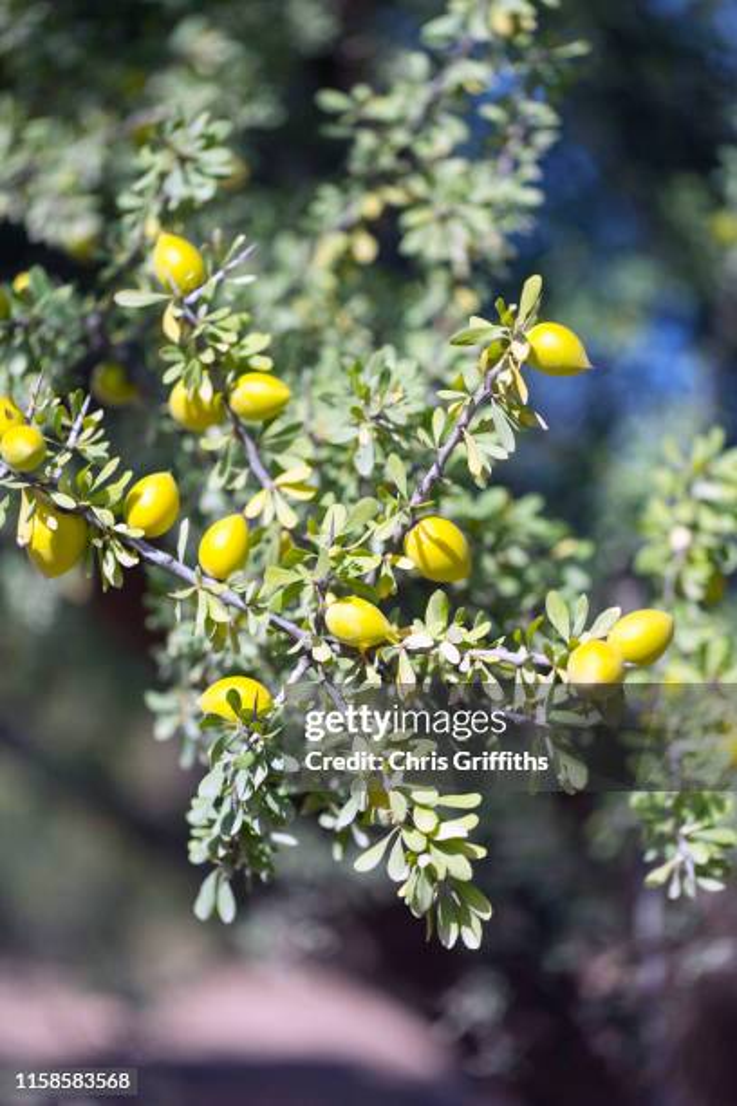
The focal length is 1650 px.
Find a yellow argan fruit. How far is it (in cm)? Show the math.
Position in the image: (53, 537)
Opposite edges: (26, 497), (73, 566)
Size in the image = sqrt((73 - 26)^2 + (566 - 497)^2) = 83 px
Real size: about 3.2 cm
Depth = focal length * real size / size in the image = 1650 * 3.2 / 83 = 63.6 cm
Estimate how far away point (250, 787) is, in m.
0.628
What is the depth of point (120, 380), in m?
0.832
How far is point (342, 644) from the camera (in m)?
0.640
